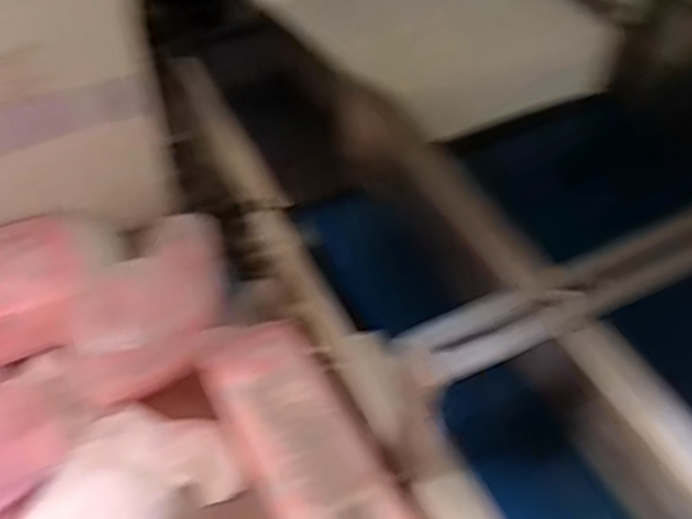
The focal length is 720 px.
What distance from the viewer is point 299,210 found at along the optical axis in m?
0.780

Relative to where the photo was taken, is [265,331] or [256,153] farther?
[256,153]

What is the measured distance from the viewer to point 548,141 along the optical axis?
3.043 ft

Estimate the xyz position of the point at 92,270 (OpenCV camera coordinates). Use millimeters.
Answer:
(-281, 12, 784)

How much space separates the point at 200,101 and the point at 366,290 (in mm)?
341

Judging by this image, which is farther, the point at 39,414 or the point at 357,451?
the point at 39,414

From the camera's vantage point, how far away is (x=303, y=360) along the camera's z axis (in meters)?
0.653

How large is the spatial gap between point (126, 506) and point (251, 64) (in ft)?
1.675

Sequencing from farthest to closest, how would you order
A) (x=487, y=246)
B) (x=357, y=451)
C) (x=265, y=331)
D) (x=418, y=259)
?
(x=418, y=259)
(x=265, y=331)
(x=357, y=451)
(x=487, y=246)

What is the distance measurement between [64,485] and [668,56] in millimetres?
733

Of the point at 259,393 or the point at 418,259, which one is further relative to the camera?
the point at 418,259

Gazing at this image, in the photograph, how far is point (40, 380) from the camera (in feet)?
2.469

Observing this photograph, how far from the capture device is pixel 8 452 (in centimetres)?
69.4

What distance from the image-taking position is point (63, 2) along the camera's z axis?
753 millimetres

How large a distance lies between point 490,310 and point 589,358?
0.675 feet

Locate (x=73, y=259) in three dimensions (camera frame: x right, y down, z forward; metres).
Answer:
(-0.301, -0.001, 0.781)

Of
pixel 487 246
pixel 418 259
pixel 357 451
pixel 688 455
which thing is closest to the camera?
pixel 688 455

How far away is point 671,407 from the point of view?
445mm

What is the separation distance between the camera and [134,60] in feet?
2.594

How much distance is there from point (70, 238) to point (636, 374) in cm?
59.0

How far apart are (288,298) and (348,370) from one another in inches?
3.82

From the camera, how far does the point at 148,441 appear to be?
0.709 m

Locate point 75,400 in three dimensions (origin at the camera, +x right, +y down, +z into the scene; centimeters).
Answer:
(-29.0, 15.0, 76.0)
